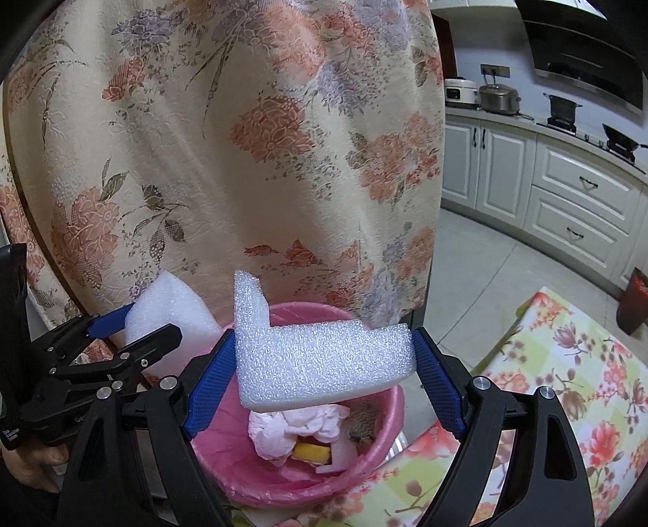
**Question:** I'd like the distance from the camera to the spot at pixel 306,393. Answer in m.
**Answer:** 0.094 metres

**Question:** For this image, determine the depth of the spot at pixel 332,358. Answer in m.
**Answer:** 0.104 metres

**Question:** Estimate how far from the lens the spot at pixel 446,400 is. Answer in m.
**Answer:** 0.072 metres

